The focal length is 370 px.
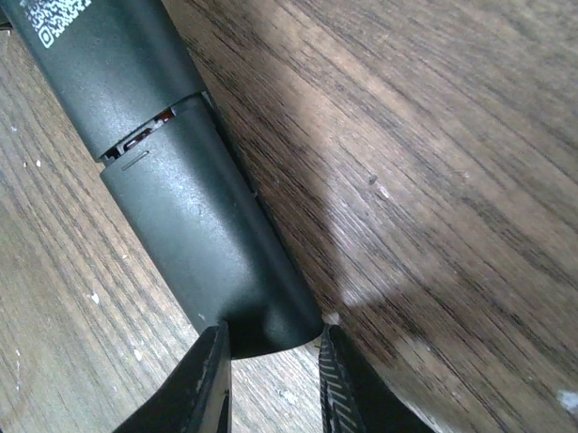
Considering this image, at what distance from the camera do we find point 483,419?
81 millimetres

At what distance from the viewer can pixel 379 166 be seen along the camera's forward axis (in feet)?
0.276

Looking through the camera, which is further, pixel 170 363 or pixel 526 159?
pixel 170 363

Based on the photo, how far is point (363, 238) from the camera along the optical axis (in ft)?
0.292

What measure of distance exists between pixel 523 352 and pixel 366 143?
0.055 metres

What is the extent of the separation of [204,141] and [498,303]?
0.236ft

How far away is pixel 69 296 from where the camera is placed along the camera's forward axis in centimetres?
17.3

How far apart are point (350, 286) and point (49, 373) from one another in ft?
0.642

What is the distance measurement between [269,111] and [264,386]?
0.272 feet

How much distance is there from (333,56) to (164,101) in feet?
0.131

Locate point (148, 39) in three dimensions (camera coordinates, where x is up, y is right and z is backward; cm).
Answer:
(3.9, -3.1, -7.9)

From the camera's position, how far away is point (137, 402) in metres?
0.156

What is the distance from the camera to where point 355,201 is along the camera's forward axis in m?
0.089

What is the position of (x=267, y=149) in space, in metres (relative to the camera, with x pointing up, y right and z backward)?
(0.018, -0.006, -0.099)

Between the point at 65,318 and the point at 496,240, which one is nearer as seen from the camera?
the point at 496,240

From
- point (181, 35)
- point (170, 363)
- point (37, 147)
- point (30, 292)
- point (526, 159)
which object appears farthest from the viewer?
point (30, 292)

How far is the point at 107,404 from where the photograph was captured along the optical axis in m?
0.170

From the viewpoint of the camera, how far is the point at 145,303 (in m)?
0.141

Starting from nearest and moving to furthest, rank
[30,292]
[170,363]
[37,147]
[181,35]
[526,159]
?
[526,159], [181,35], [170,363], [37,147], [30,292]

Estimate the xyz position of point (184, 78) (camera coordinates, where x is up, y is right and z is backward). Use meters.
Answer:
(0.031, -0.024, -0.082)

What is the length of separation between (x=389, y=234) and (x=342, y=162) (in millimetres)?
20

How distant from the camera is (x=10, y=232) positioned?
0.647 ft

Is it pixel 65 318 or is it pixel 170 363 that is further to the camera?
pixel 65 318
